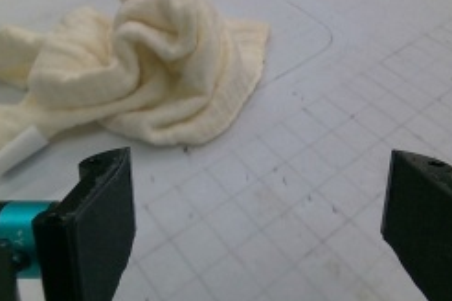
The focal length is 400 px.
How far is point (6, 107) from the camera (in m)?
0.22
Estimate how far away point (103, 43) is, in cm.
24.2
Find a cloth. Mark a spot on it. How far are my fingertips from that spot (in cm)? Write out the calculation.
Where the fingertips would meet: at (254, 182), depth ≈ 11.4 cm
Cloth: at (125, 74), depth ≈ 22.0 cm
Forward = object depth - fingertip depth = 22.0 - 11.4 = 10.6 cm
Right of the fingertips ≈ -6.2 cm
Down from the fingertips ≈ -5.3 cm
Total distance = √(forward² + right² + down²) = √(10.6² + (-6.2)² + (-5.3)²) = 13.4 cm
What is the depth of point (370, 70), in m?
0.28
